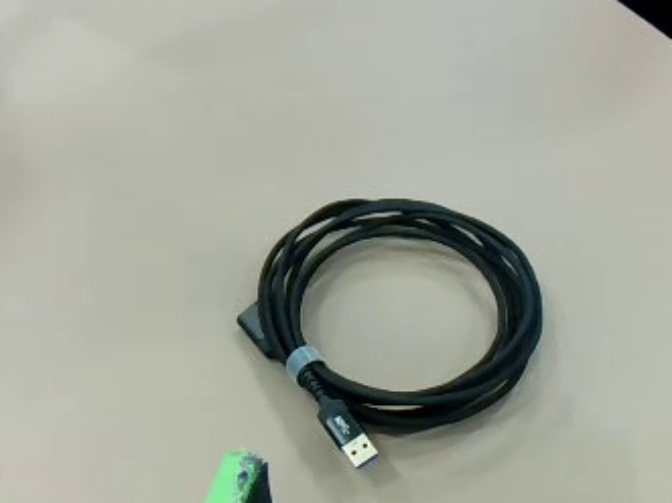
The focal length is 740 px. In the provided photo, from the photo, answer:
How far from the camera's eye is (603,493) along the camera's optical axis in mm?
316

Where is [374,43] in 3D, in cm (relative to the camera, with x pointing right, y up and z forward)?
(2.8, 17.3, 59.4)

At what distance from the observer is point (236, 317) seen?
0.40m

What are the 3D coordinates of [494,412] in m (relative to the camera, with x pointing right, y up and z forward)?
(0.078, -0.080, 0.352)

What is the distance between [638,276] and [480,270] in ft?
0.32

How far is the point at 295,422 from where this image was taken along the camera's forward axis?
14.02 inches

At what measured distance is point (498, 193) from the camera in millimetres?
461

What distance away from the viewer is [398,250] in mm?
431

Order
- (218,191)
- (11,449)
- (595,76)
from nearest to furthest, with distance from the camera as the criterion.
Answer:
(11,449), (218,191), (595,76)

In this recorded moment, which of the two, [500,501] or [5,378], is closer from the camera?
[500,501]

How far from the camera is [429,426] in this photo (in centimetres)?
34.1

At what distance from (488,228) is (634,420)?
0.14 meters

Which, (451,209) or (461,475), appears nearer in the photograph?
(461,475)

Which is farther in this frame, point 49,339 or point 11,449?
point 49,339

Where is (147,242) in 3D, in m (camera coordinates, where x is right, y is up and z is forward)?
(-0.119, 0.008, 0.452)

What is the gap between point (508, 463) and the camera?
332mm

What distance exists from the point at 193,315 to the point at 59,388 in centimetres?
8.6

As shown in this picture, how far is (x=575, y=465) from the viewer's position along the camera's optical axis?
0.33 metres

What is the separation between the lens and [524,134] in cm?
50.1

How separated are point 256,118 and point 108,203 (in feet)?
0.41

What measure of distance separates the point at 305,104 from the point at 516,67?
6.71 inches

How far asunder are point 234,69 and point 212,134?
8.6 cm

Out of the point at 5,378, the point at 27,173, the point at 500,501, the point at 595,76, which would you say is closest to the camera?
the point at 500,501
